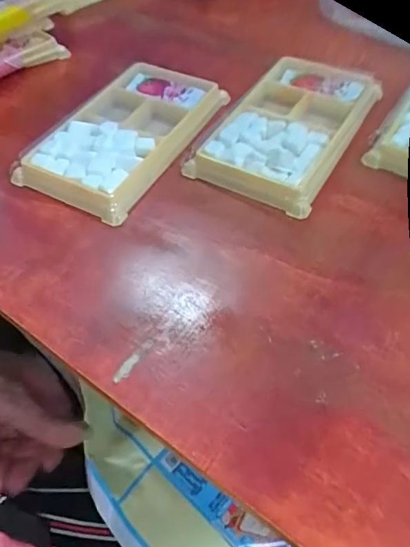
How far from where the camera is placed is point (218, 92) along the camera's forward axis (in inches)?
12.10

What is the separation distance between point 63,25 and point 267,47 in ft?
0.613

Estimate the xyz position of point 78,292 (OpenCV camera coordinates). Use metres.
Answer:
(-0.064, 0.010, 0.221)

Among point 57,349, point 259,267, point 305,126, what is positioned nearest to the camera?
point 57,349

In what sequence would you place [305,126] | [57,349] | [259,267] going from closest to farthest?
[57,349] < [259,267] < [305,126]

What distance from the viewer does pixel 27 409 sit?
0.904 ft

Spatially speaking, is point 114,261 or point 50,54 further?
point 50,54

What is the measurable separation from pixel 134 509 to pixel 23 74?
0.342 meters

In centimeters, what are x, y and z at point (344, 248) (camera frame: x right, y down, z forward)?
(7.3, -1.3, 22.7)

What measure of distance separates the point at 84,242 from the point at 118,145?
0.068 m

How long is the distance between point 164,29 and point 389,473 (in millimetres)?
387

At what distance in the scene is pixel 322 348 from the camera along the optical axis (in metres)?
0.198

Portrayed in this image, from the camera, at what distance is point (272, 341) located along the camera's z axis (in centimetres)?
20.0

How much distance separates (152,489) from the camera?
0.310 m

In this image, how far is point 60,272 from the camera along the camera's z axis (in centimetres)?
23.0

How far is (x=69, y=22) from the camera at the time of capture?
1.308ft

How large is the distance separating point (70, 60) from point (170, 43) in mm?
92

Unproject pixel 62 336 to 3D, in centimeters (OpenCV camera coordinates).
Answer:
(-6.7, 2.9, 20.6)

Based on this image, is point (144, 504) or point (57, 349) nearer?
point (57, 349)

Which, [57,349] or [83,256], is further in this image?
[83,256]

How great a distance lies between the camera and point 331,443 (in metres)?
0.175

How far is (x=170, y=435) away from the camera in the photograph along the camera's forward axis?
177 mm

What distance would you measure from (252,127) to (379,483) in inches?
8.10
